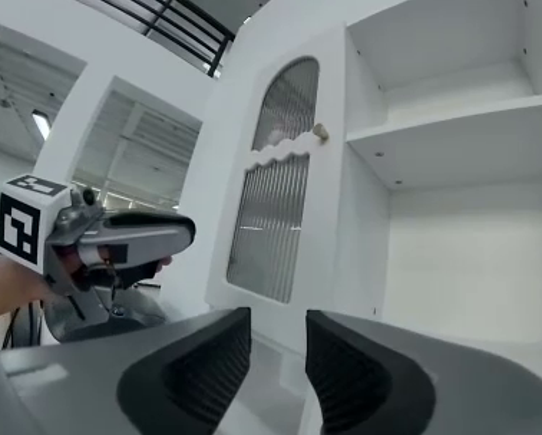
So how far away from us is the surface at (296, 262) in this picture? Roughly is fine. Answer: 31 centimetres.
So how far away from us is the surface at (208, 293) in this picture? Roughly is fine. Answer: 45 centimetres.
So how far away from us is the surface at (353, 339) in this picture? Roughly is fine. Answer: 8 centimetres.
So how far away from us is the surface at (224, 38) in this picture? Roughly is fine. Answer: 194 centimetres.
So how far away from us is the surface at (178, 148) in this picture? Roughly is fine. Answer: 256 centimetres.
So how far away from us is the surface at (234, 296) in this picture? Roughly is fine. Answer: 39 centimetres.
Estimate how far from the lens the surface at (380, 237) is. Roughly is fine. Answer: 40 centimetres.
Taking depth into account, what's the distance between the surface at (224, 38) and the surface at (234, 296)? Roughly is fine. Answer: 267 centimetres.
